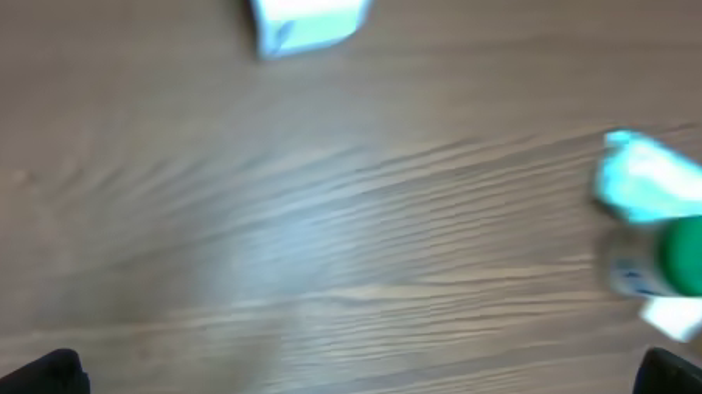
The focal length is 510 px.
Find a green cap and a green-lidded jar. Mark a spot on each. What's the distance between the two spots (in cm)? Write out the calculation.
Green cap: pixel (698, 241), depth ≈ 39.6 cm
Green-lidded jar: pixel (670, 256), depth ≈ 39.2 cm
Difference in the image plane ≈ 2.8 cm
Depth difference = 39.6 − 39.2 = 0.4 cm
Total distance = √(difference in the image plane² + depth difference²) = √(2.8² + 0.4²) = 2.8 cm
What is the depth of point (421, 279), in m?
0.432
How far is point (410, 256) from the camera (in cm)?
43.4
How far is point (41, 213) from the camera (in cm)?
37.8
